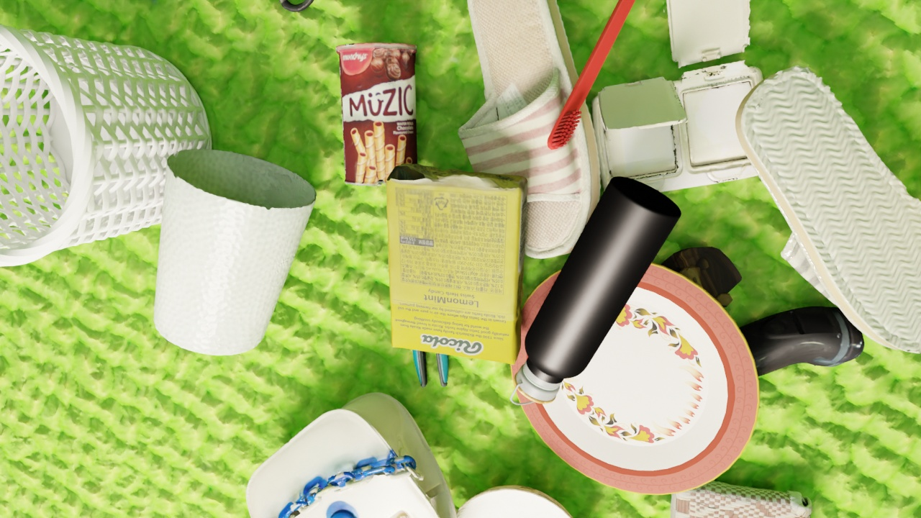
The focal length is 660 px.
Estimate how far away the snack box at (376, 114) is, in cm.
59.7
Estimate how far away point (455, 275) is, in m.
0.57
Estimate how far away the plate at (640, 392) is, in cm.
61.1
